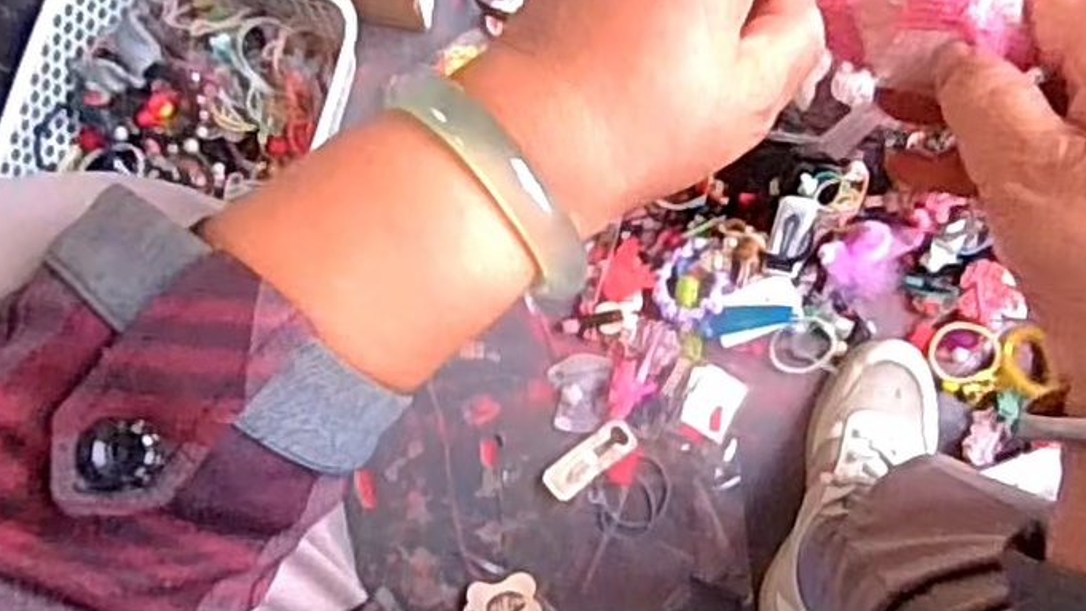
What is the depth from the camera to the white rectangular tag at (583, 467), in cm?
78.4
